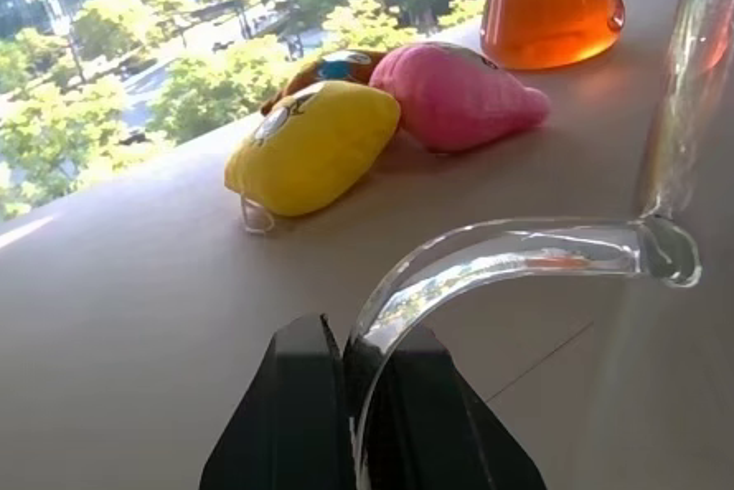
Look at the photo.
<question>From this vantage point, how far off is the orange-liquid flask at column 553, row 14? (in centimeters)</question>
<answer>42.1 cm</answer>
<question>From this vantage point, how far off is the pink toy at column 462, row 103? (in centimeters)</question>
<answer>34.0 cm</answer>
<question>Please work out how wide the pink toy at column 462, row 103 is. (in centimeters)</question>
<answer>5.5 cm</answer>
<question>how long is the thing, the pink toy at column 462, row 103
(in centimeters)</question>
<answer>7.9 cm</answer>
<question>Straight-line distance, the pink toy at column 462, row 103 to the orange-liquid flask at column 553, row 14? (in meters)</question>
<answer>0.141 m</answer>
